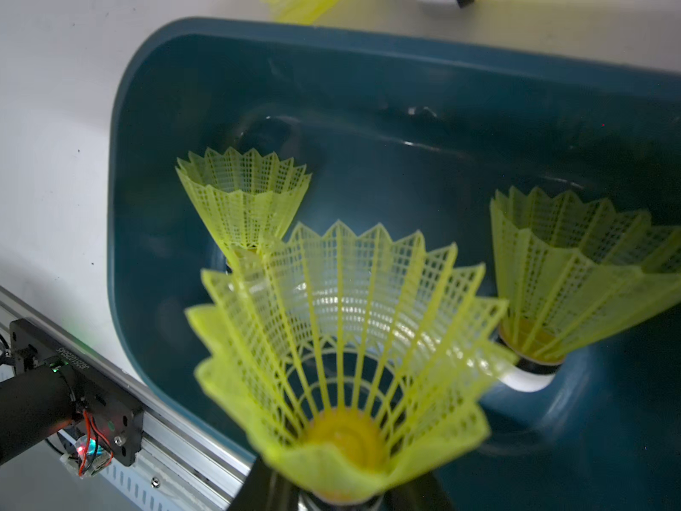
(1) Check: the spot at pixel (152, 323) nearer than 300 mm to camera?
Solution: yes
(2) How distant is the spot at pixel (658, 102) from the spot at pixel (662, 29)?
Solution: 78 mm
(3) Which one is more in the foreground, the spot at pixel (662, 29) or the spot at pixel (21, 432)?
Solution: the spot at pixel (662, 29)
